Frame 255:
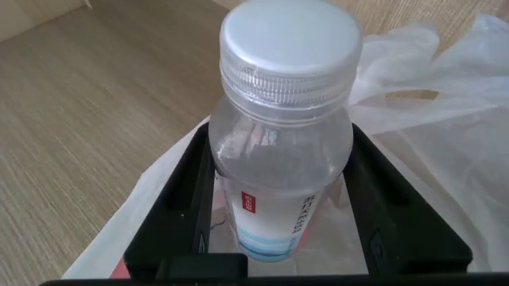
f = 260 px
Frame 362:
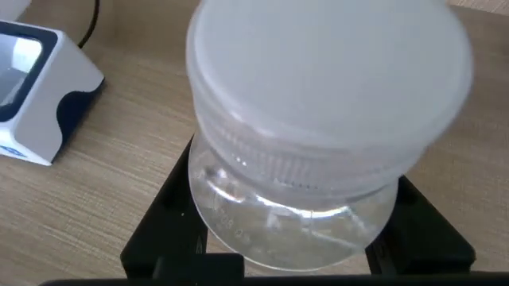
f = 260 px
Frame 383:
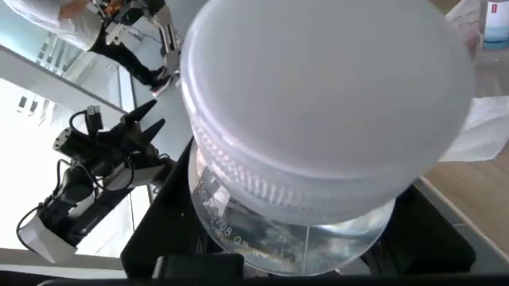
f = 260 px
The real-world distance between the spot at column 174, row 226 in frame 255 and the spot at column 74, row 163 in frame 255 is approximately 0.256 meters.
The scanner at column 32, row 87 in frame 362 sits 0.219 meters from the camera.
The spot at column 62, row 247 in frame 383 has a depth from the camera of 0.567 meters.
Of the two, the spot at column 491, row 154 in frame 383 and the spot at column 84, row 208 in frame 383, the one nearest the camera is the spot at column 491, row 154 in frame 383.
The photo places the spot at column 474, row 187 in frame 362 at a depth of 0.244 meters.
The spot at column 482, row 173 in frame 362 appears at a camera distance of 0.249 meters.
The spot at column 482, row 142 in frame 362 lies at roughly 0.262 meters from the camera.
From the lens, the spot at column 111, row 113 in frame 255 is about 0.301 meters away.
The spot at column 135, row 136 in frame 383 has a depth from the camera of 0.577 meters.
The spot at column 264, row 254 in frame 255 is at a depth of 0.149 meters.
